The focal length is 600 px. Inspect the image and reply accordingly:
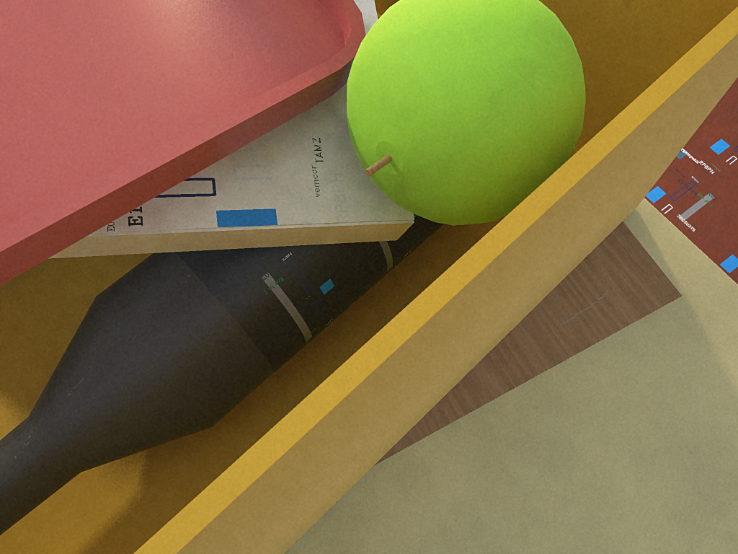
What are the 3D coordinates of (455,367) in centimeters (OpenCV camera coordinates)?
(3.5, 3.6, 24.0)

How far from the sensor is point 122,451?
24.4 centimetres

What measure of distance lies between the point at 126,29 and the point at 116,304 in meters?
0.102

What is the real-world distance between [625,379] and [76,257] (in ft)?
0.973

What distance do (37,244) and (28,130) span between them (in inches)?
1.74

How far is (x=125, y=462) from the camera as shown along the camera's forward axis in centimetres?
28.4

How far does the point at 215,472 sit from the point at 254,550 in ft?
0.317

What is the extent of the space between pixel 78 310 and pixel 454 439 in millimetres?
206

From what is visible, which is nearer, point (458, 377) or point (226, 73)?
point (226, 73)

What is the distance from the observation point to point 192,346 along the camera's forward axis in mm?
233

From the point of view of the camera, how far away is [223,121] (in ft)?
0.595

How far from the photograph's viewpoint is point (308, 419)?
125mm

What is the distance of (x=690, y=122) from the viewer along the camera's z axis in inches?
9.11

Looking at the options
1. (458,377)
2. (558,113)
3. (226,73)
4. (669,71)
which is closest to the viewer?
(669,71)

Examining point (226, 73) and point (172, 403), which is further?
point (172, 403)

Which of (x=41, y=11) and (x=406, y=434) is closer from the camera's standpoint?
(x=41, y=11)

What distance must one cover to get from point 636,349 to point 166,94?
25.0 centimetres

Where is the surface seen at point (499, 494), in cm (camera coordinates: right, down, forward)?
(6.1, 10.1, 27.9)

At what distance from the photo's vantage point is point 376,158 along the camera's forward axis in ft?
0.651

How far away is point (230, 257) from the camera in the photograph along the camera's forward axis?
9.50 inches

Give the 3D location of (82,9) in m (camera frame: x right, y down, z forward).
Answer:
(-0.099, -0.092, 0.205)

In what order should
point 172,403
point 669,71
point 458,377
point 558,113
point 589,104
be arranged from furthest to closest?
point 589,104, point 458,377, point 172,403, point 558,113, point 669,71

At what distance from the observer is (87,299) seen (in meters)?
0.318
